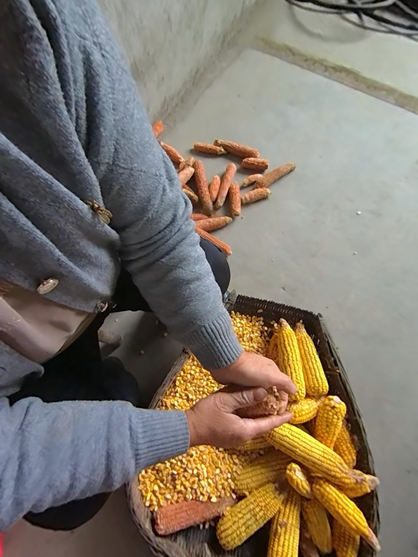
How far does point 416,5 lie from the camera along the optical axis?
115.3 centimetres

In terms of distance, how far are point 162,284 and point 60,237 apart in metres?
0.137

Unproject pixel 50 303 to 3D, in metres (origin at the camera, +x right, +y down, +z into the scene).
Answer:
(-0.144, 0.023, 0.210)

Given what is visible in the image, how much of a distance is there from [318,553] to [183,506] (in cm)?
30.5

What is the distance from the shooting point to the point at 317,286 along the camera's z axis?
2.520 feet

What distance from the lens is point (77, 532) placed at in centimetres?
59.6

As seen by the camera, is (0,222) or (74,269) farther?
(74,269)

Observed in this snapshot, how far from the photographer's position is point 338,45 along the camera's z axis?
1160 millimetres

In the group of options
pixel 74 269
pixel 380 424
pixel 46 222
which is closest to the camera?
pixel 46 222

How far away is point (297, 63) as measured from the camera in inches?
43.50

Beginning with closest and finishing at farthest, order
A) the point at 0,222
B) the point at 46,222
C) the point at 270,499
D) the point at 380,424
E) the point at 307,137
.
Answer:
1. the point at 0,222
2. the point at 46,222
3. the point at 270,499
4. the point at 380,424
5. the point at 307,137

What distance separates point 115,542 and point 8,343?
779 mm

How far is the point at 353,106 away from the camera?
3.312 ft

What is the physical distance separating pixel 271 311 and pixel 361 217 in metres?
0.519

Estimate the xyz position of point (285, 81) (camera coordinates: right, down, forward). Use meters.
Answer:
(0.346, -0.887, 1.109)

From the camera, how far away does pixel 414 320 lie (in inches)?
28.97

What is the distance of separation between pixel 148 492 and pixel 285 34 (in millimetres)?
1949

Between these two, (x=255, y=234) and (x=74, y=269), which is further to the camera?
(x=255, y=234)

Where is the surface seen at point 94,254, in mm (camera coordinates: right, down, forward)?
(-106, -21, 218)

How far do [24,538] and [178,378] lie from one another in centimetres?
57.8

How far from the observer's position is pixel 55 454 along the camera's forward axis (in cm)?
21.8

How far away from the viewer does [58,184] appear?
0.154 m
